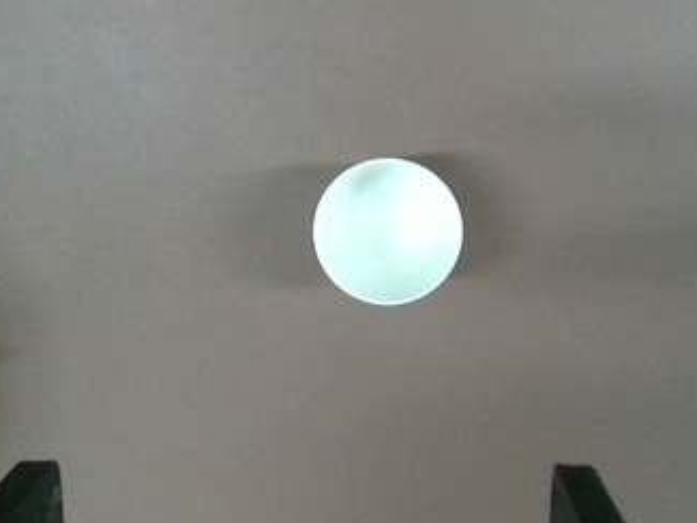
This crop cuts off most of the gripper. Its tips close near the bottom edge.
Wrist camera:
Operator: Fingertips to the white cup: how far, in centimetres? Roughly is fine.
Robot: 27 centimetres
